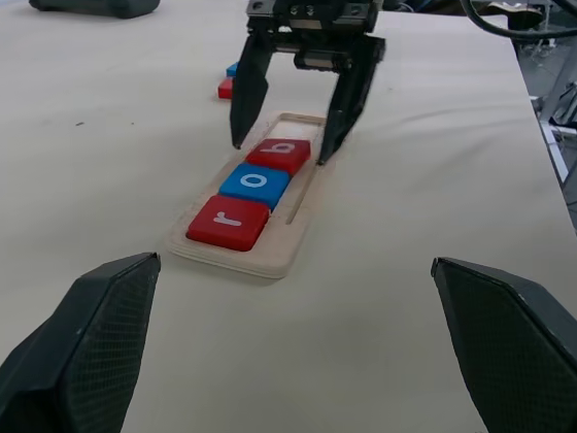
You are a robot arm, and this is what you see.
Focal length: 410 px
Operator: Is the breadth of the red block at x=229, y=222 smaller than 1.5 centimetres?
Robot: No
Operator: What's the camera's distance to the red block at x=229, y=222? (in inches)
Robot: 8.0 inches or so.
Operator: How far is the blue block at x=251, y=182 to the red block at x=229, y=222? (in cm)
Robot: I get 3.8 centimetres.
